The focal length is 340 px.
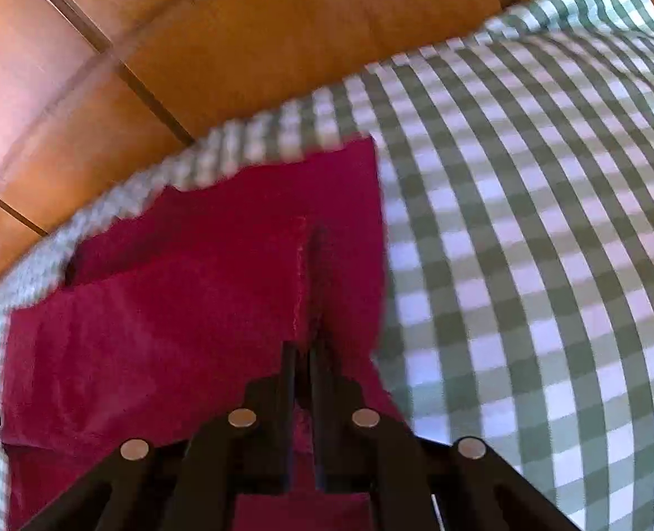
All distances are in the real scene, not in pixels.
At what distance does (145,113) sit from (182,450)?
0.39 m

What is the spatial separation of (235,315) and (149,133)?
0.31 m

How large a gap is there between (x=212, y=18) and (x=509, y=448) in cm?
39.8

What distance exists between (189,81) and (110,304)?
0.839 ft

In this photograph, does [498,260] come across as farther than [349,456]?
Yes

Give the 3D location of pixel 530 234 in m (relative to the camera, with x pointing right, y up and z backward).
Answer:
(0.113, 0.017, -0.162)

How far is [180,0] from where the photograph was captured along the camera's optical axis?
0.23m

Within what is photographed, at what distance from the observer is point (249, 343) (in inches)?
6.30

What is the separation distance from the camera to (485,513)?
4.6cm

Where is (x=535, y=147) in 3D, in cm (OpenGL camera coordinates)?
(14.4, 7.8, -18.8)

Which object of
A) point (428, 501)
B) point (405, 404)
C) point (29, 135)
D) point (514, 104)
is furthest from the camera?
point (29, 135)

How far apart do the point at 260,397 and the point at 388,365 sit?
90mm

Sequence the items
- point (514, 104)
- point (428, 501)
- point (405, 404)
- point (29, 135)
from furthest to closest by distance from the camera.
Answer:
1. point (29, 135)
2. point (514, 104)
3. point (405, 404)
4. point (428, 501)

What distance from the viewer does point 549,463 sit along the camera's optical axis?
0.10 meters

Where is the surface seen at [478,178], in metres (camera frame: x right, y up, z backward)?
(0.096, 0.053, -0.192)

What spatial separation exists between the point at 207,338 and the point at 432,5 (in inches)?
14.39

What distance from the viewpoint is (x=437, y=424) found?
136 millimetres

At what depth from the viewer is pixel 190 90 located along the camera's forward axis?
12.50 inches

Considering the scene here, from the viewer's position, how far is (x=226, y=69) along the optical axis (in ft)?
1.00

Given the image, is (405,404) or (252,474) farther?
(405,404)

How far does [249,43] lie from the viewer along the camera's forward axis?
284mm

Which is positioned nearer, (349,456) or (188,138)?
(349,456)

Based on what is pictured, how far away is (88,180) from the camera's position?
387 millimetres
